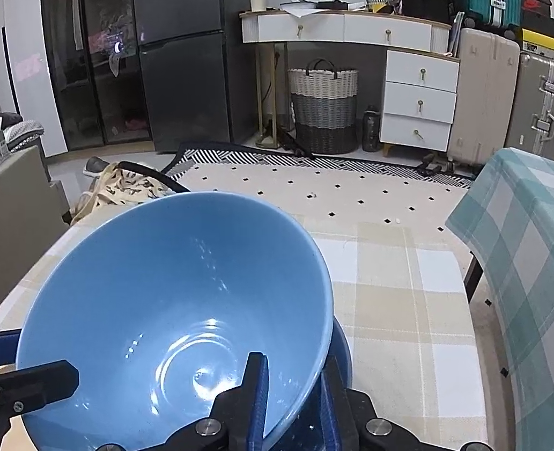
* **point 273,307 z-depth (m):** 0.175
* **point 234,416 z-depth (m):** 0.077
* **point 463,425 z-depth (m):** 0.192
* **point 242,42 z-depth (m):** 1.506
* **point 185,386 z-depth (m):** 0.176
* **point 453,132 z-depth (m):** 1.377
